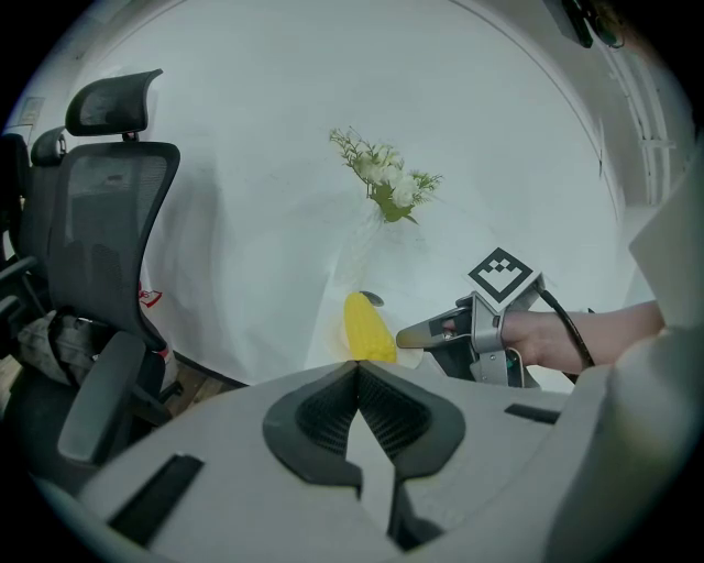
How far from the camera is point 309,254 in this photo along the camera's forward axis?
486 mm

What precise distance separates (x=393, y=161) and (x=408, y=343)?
311mm

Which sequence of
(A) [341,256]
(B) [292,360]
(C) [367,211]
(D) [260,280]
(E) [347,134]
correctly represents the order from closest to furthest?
1. (E) [347,134]
2. (C) [367,211]
3. (A) [341,256]
4. (D) [260,280]
5. (B) [292,360]

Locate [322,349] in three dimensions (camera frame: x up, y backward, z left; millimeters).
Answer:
(-93, -213, 42)

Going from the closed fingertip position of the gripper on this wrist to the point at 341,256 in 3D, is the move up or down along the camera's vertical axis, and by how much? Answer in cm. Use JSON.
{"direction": "up", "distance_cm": 10.5}

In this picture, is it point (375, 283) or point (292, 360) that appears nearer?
point (375, 283)

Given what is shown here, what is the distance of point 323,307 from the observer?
310 millimetres

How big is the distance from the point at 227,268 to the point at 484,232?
35.45 inches

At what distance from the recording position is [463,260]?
510mm

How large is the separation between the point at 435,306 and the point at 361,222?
0.399 meters

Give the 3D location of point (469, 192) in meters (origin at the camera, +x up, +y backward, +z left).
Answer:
(0.283, -0.435, -0.370)

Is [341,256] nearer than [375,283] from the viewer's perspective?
Yes

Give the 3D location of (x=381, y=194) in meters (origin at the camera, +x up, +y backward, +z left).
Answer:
(0.160, -0.283, -0.050)

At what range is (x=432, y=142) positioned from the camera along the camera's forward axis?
0.382 m

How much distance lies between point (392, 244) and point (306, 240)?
255mm

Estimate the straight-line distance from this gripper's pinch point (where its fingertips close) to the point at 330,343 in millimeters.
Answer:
131

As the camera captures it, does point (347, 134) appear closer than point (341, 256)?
Yes

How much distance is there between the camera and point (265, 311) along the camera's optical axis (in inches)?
21.59

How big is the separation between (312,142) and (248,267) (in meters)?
0.431

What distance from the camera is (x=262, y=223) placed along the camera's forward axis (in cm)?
44.8

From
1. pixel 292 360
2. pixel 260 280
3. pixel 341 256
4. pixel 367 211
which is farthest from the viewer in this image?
pixel 292 360

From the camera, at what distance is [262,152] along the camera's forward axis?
376 millimetres

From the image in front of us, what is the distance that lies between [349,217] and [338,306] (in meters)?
0.263

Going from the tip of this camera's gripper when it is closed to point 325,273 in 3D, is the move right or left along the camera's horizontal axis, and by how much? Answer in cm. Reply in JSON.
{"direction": "left", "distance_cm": 9.7}

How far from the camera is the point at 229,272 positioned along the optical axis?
0.495 metres

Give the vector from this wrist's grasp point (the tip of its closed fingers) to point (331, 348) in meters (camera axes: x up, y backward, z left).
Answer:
(-0.041, -0.112, 0.039)

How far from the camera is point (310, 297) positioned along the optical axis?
1.751ft
